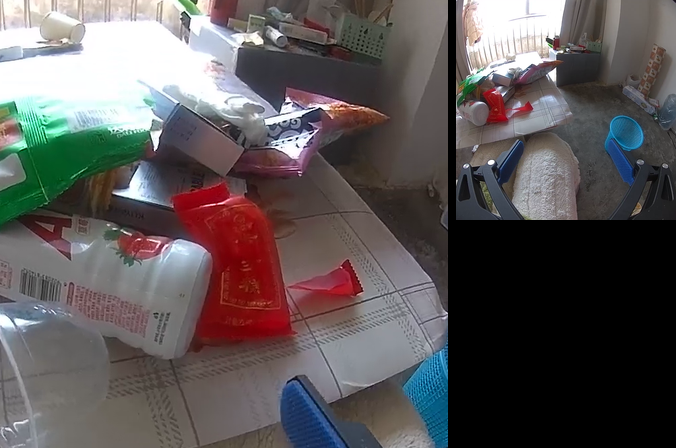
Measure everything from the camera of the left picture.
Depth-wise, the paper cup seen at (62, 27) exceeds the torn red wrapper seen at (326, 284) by 46.2 cm.
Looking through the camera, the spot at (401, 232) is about 126.7 cm away.
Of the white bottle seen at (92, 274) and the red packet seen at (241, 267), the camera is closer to the white bottle.
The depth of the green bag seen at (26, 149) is 21.2 cm.
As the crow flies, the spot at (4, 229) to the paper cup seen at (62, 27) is 74.6 cm.
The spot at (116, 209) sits 27.7 cm from the camera.
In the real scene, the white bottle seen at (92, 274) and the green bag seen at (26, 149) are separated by 8.6 cm, point to point.
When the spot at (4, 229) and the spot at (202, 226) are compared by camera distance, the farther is the spot at (202, 226).
